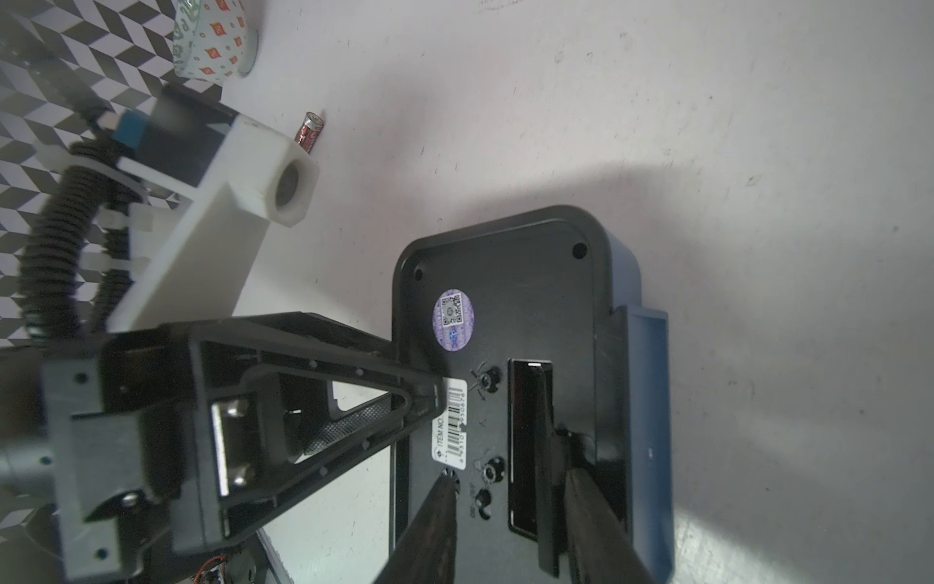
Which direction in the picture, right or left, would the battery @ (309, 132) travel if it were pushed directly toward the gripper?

right

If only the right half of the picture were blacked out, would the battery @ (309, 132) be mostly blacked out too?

no

